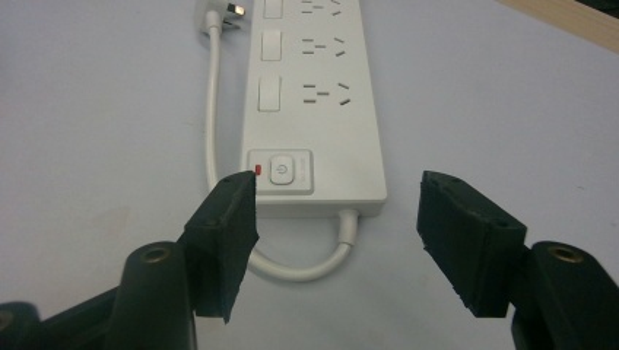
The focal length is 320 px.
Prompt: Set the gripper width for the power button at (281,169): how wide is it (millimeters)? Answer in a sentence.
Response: The real width of the power button at (281,169) is roughly 13 millimeters.

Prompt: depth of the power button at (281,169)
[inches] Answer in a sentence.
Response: From the lens, the power button at (281,169) is about 7 inches away.

